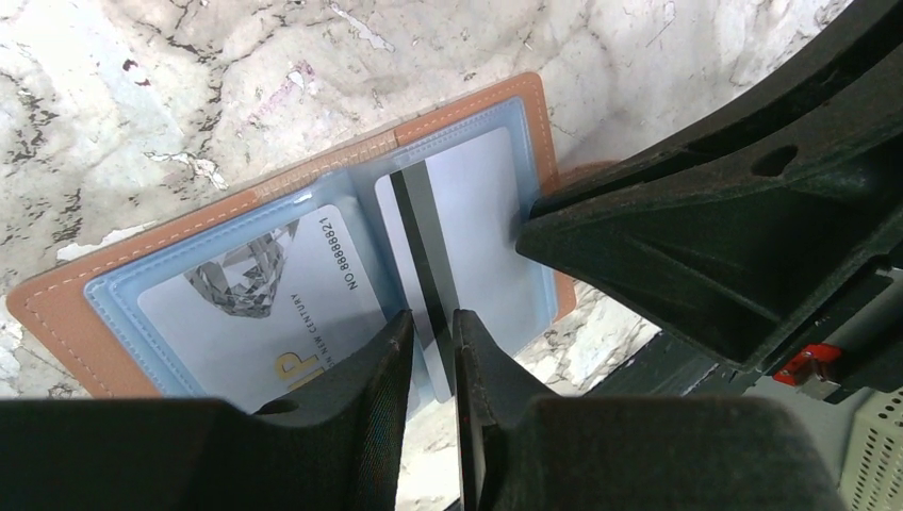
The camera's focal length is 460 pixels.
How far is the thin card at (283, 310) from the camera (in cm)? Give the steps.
Real size ≈ 5.5 cm
Opposite edges: (180, 359), (364, 272)
Size in the image = √((364 − 180)² + (359 − 272)²) = 204 px
Distance from the camera = focal length × real size ÷ size in the image = 460 × 5.5 ÷ 204 = 12.4 cm
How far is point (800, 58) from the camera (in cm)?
11.9
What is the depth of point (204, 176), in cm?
11.8
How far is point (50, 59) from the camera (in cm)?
9.6
